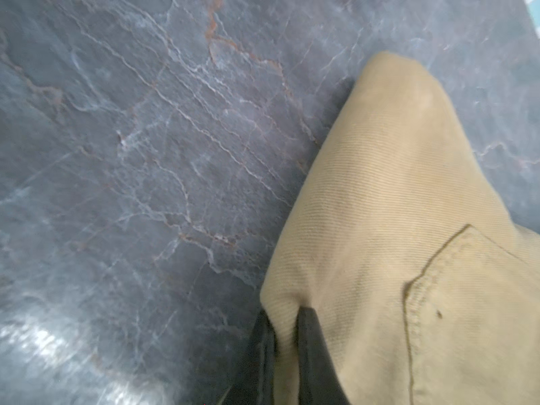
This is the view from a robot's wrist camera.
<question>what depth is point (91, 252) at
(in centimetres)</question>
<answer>approx. 9.6 centimetres</answer>
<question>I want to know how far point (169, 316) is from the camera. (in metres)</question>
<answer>approx. 0.104 metres</answer>
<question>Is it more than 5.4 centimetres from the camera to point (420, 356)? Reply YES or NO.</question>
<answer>YES</answer>
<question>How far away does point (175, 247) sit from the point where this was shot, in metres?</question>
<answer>approx. 0.106 metres</answer>
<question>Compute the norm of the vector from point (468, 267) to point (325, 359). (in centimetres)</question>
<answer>approx. 12.5 centimetres</answer>
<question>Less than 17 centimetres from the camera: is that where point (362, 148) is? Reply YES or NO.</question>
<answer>YES</answer>
